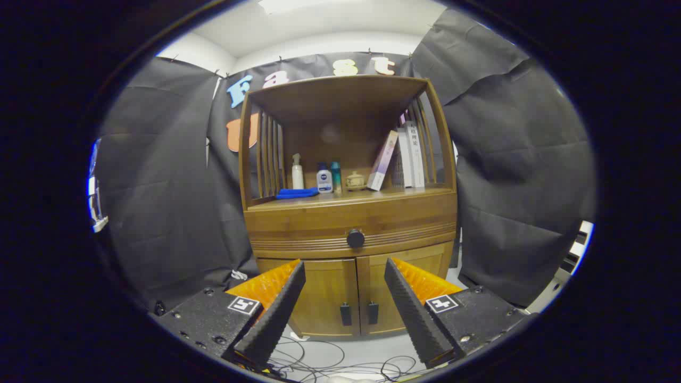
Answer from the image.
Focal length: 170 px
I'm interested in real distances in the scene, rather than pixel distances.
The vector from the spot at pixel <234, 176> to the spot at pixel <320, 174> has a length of 77.7 cm.
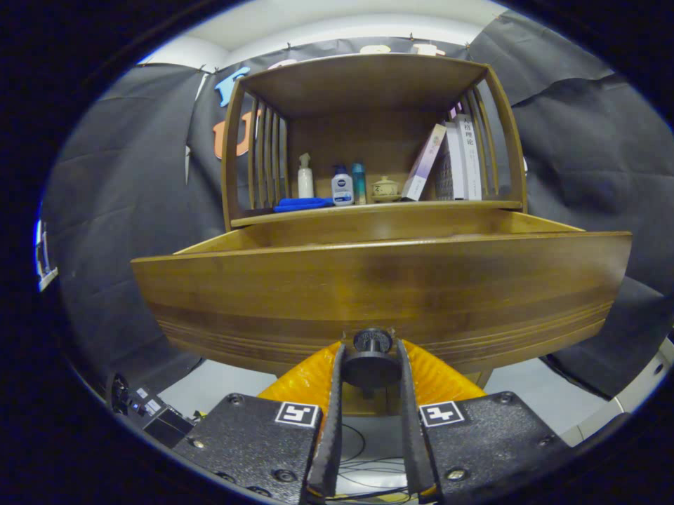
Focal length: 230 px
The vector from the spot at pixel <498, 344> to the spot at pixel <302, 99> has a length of 73.7 cm.
